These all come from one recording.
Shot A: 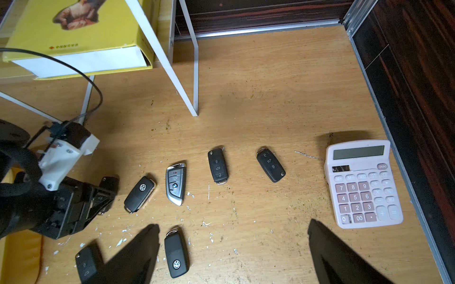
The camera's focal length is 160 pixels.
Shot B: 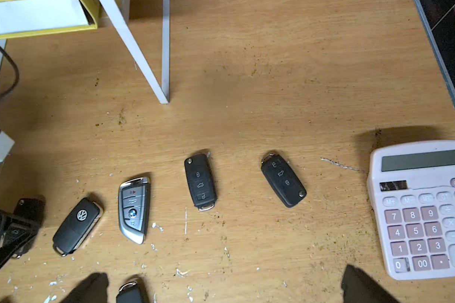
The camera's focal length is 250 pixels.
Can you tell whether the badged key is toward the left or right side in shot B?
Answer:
Left
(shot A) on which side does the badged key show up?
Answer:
Left
